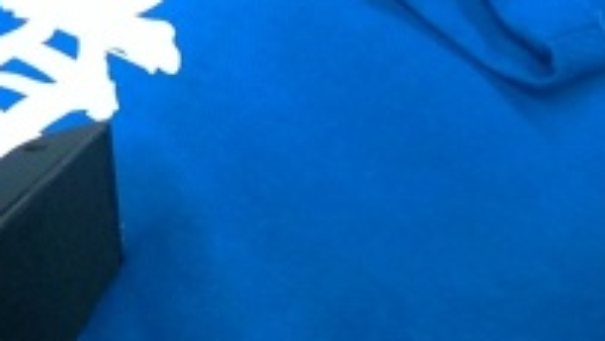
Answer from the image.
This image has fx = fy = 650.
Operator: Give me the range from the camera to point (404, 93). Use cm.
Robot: 9 cm
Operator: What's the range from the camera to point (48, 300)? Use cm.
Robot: 7 cm
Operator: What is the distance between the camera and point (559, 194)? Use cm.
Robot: 8 cm
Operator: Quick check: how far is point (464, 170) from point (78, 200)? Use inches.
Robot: 2 in
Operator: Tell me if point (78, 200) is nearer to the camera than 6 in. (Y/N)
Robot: Y
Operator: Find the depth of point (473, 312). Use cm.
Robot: 8 cm
